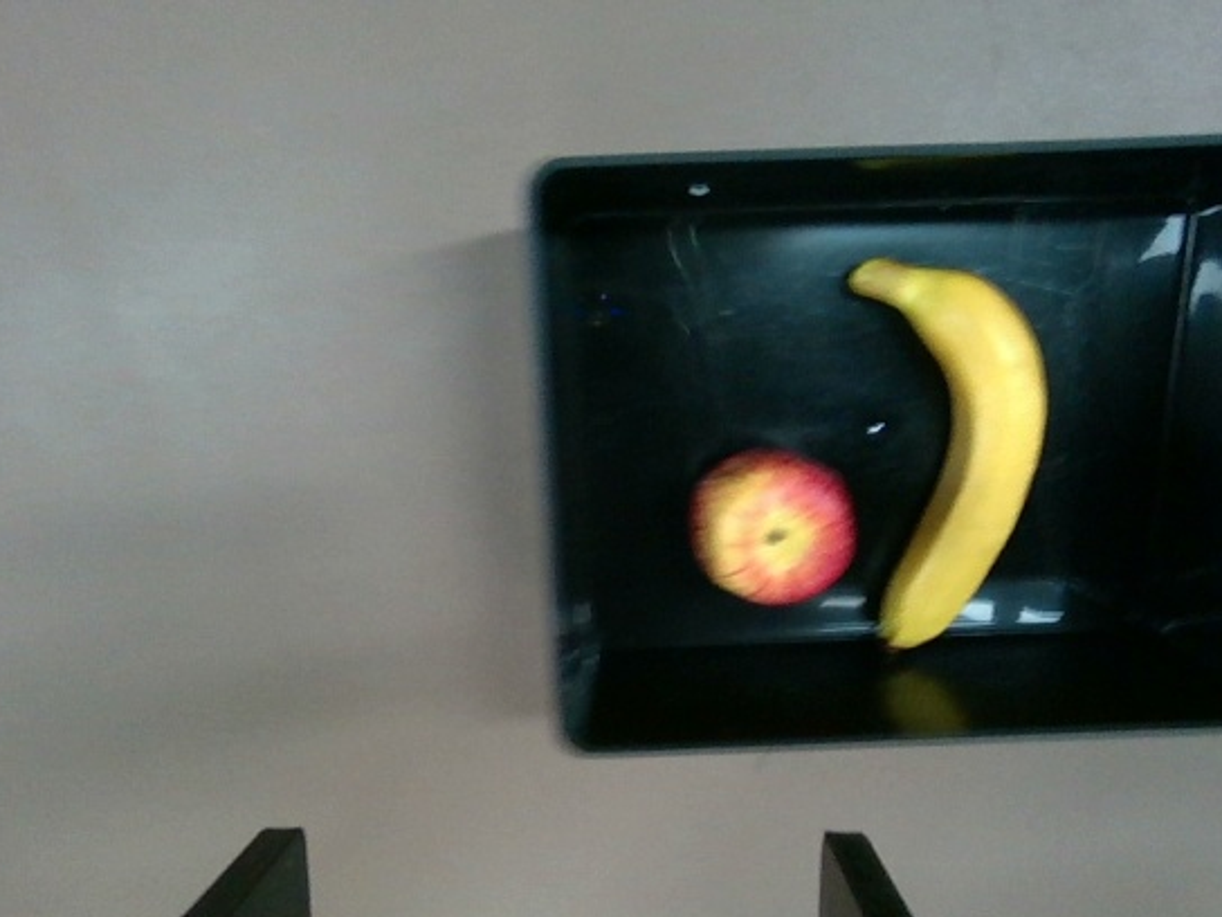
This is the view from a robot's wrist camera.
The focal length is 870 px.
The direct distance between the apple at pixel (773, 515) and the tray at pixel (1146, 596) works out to 225 millimeters.
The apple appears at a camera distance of 383 millimeters.
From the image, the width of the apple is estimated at 73 millimeters.
